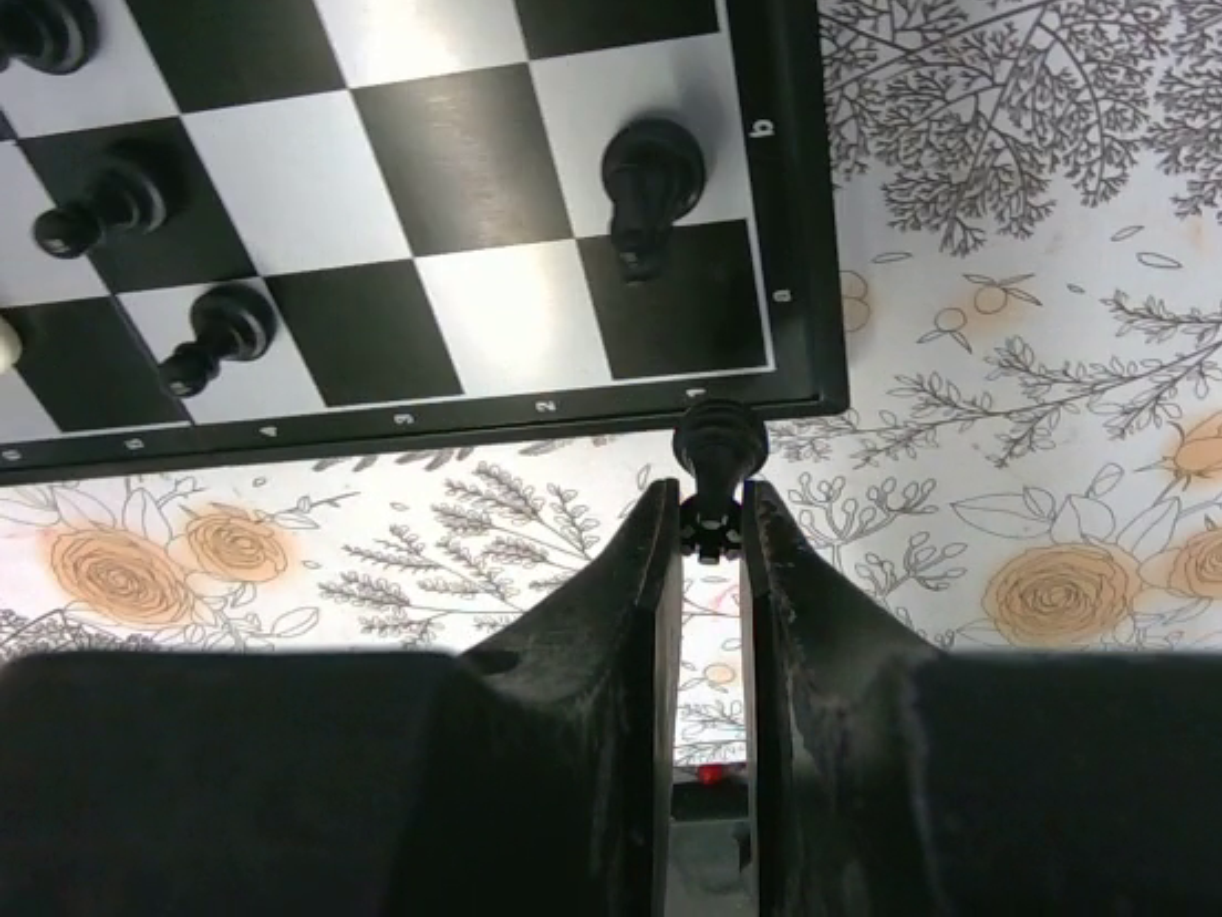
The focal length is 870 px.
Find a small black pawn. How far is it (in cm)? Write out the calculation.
Location: (233, 320)
Endpoints: (159, 369), (268, 304)
Size in the image = √((268 - 159)² + (369 - 304)²) = 127 px
Real size ≈ 2.3 cm
Depth = focal length · real size / size in the image = 870 · 2.3 / 127 = 15.8 cm
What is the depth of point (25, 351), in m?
0.180
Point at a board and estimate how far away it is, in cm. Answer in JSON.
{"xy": [386, 58], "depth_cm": 14.1}
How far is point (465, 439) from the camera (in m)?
0.188
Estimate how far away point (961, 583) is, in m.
0.227
